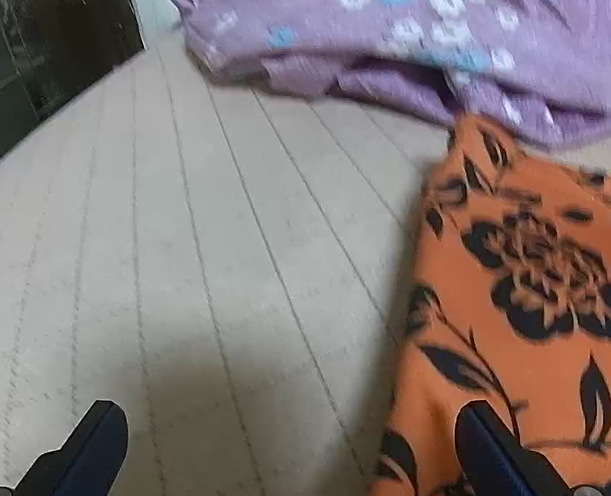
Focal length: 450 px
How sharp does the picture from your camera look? The picture is a little soft and grainy, without crisp fine detail.
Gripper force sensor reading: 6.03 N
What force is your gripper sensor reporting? My gripper force sensor is reporting 6.03 N.
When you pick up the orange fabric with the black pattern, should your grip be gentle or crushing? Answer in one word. Gentle
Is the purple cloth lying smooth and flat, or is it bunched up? The purple cloth is bunched up, with folds along its edge.
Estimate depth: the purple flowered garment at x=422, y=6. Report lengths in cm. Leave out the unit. 28.0
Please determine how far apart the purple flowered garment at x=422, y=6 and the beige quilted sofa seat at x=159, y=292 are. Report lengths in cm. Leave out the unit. 25.8
